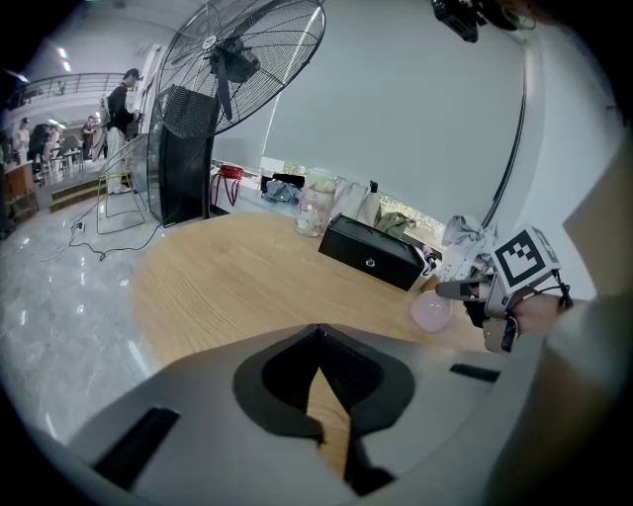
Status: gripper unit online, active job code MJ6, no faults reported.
From where this photo was taken, how far away is pixel [443, 286] in millimeters? Answer: about 209 millimeters
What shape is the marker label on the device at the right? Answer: Square
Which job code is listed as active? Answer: MJ6
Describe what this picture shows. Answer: A wide-angle view over a gripper shows a wooden table with various items against a grey panel, a hand device with a square marker at the right, and a large fan and people in the room to the left.
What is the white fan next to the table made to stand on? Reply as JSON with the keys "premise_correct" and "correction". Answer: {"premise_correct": false, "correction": "The large fan is black, not white."}
